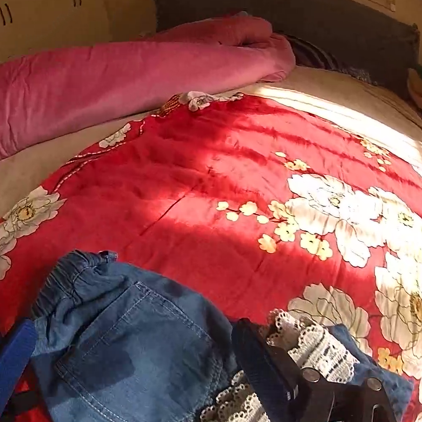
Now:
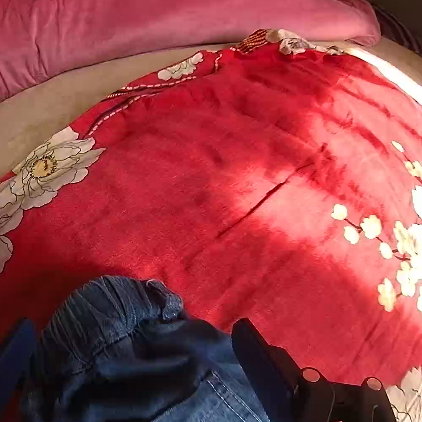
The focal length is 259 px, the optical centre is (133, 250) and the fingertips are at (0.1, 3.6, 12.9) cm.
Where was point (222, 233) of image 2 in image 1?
[144, 232]
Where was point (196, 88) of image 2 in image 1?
[124, 151]
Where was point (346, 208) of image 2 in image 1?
[227, 202]
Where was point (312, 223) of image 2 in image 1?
[202, 215]
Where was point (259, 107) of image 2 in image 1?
[166, 155]
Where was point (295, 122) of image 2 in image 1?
[191, 159]
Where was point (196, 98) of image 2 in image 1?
[124, 157]
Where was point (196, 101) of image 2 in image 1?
[124, 159]
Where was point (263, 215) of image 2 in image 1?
[169, 218]
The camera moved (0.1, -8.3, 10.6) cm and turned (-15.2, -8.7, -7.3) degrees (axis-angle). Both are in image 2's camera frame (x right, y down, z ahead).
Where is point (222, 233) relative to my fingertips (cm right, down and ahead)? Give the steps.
In image 1: (144, 232)
Lens distortion: small
With the camera's turn undone = (144, 232) rotated by (15.2, 8.7, 7.3) degrees = (193, 163)
Parallax in y = 163 - 233 = -70 px
Pixels from centre = 163 - 250 = -87 px
Depth = (focal length * move down - pixels from centre * move ahead) / parallax = (259 * (-8.3) - (-87) * 10.6) / (-70) = (-2149.7 - (-922.2)) / (-70) = -1227.5 / (-70) = 17.5 cm
Right of the camera ≈ 6.4 cm
Down from the camera ≈ -1.2 cm
Offset = (right, down, depth) - fingertips = (6.4, -1.2, 17.5) - (0.1, 3.6, 12.9) = (6.3, -4.8, 4.6) cm
Would the fingertips close on that exact spot? no
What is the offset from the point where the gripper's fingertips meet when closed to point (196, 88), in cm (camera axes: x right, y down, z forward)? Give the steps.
In image 1: (124, 151)
Lens distortion: too large to triangulate
Estimated depth ≈ 23.7 cm
Right of the camera ≈ 6.9 cm
Down from the camera ≈ -17.7 cm
Offset = (right, down, depth) - fingertips = (6.9, -17.7, 23.7) - (0.1, 3.6, 12.9) = (6.8, -21.3, 10.8) cm
Would the fingertips close on that exact spot? no
